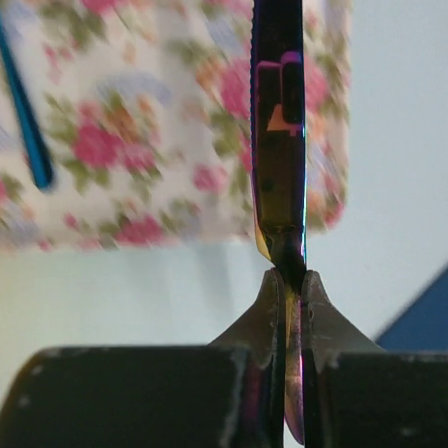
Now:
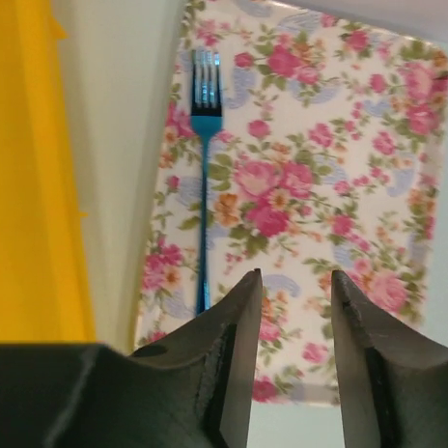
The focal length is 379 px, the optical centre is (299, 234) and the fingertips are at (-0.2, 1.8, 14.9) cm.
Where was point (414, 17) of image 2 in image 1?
out of view
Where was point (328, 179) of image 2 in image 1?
out of view
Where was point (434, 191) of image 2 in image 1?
out of view
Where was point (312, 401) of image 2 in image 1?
[212, 239]
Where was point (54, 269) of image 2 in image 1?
out of view
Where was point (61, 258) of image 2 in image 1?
out of view
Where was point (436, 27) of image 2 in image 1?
out of view
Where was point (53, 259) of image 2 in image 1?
out of view
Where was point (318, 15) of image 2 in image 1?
out of view
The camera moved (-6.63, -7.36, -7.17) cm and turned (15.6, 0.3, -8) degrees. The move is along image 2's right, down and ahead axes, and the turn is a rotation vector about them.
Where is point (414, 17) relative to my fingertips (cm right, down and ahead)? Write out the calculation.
Same point in image 1: out of view, so can't triangulate
Estimated depth ≈ 28.6 cm
Right of the camera ≈ 8.8 cm
Down from the camera ≈ -16.6 cm
From the fingertips = (right, down, depth) - fingertips = (8.8, -16.6, 28.6) - (-0.2, 1.8, 14.9) = (9.0, -18.4, 13.7) cm
Between the fingers? no
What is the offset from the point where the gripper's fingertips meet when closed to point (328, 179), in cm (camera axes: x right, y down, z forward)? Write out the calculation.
Same point in image 1: out of view, so can't triangulate
Estimated depth ≈ 30.0 cm
Right of the camera = (x - centre x) × depth / focal length = (328 - 299) × 30.0 / 379 = 2.3 cm
Down from the camera = (y - centre y) × depth / focal length = (179 - 234) × 30.0 / 379 = -4.4 cm
From the fingertips = (right, down, depth) - fingertips = (2.3, -4.4, 30.0) - (-0.2, 1.8, 14.9) = (2.5, -6.2, 15.1) cm
Between the fingers? no
